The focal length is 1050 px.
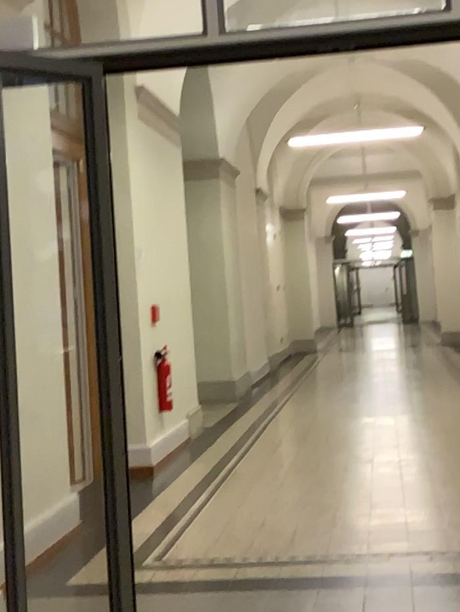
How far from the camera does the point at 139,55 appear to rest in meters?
3.45

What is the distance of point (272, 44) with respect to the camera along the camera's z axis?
3.43m

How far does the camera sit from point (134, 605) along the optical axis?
4462 mm

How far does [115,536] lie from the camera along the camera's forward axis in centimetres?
338

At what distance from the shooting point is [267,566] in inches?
191

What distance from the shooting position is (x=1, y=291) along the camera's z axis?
153 inches
